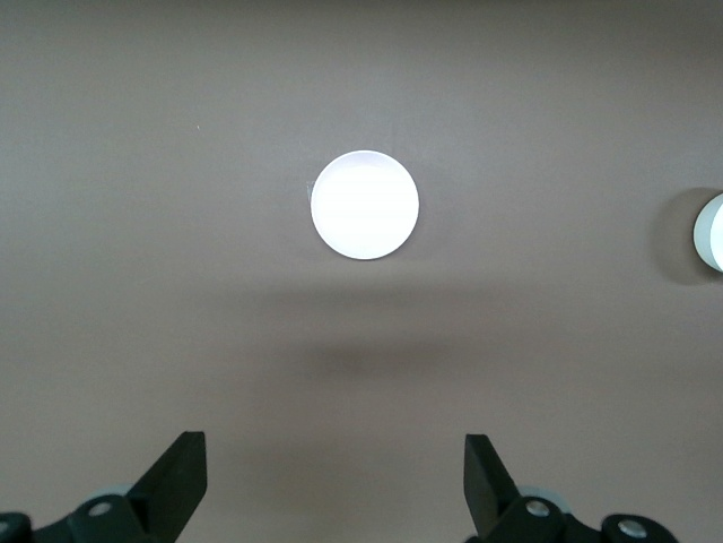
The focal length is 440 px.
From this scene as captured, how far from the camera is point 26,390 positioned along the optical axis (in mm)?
566

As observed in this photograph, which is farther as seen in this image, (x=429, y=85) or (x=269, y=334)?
(x=269, y=334)

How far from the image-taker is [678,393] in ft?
1.812

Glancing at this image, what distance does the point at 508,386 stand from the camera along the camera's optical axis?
0.555 m

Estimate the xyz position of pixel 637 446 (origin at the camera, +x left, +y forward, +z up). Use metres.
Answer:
(-0.353, 0.562, -0.220)

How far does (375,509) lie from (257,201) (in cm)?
42.9

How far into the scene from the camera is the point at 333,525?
58.4 centimetres

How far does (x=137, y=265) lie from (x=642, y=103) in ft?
2.094

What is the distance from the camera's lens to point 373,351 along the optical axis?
1.812ft

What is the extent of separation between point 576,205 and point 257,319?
0.416 meters

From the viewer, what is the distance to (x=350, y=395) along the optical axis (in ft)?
1.837

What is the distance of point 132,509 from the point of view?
0.342 feet

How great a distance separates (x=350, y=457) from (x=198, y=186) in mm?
394

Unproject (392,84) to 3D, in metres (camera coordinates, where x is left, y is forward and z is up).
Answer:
(-0.032, 0.512, 0.225)

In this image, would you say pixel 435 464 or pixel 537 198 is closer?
pixel 537 198

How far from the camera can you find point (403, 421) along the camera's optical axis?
1.847 ft

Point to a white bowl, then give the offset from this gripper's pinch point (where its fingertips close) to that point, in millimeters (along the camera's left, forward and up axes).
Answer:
(364,205), offset (-9, 363, 147)
